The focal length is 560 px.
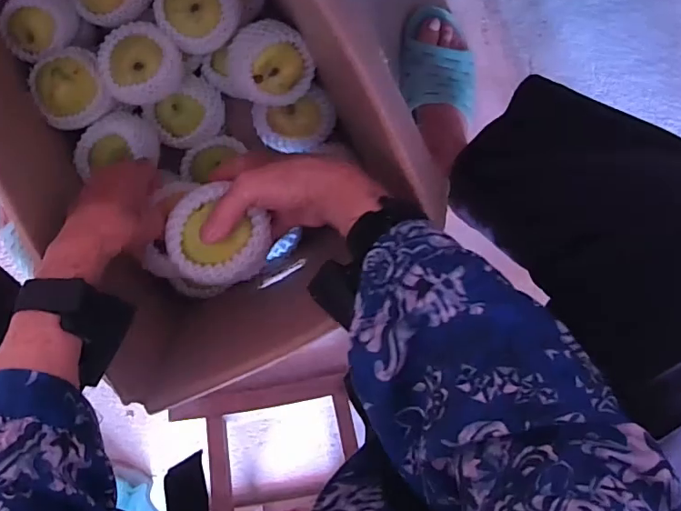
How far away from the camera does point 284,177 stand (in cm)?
38.7

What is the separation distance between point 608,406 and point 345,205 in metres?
0.215

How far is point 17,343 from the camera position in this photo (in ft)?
0.979

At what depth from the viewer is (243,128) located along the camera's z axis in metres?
0.593

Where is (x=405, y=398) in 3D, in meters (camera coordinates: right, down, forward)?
(0.040, 0.083, 0.318)

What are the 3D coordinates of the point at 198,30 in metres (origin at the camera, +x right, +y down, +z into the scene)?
(-0.125, -0.205, 0.470)

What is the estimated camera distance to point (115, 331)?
1.223 ft

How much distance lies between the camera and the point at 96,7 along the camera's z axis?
469 millimetres

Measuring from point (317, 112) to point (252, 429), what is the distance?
41.5cm

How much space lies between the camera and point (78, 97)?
0.456 m

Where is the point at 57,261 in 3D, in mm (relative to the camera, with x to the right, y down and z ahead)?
(-184, 8, 335)

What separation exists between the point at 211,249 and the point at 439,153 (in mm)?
253

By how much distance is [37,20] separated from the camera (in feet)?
1.455

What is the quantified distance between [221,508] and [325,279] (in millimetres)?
368

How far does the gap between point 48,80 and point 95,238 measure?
8.21 inches

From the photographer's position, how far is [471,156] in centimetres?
51.0

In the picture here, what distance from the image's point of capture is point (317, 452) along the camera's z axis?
742 mm
